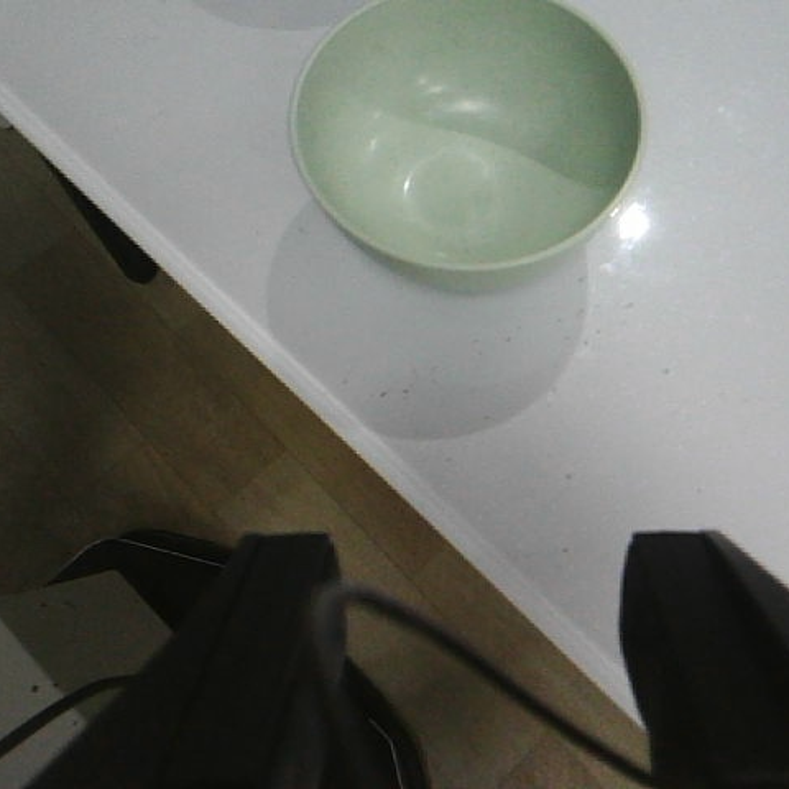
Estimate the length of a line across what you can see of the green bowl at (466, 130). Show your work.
True size ≈ 12.6 cm
Edge pixels: (293, 135), (640, 135)
Apparent size = 640 − 293 = 347 px
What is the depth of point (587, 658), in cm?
29.1
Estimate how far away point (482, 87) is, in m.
0.350
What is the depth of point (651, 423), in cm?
32.2
